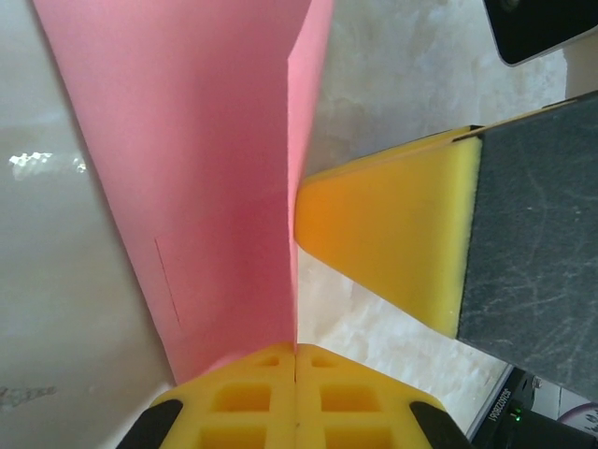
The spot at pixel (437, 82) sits 177 mm from the camera.
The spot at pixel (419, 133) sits 169 mm from the camera.
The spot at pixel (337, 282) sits 139 mm from the camera.
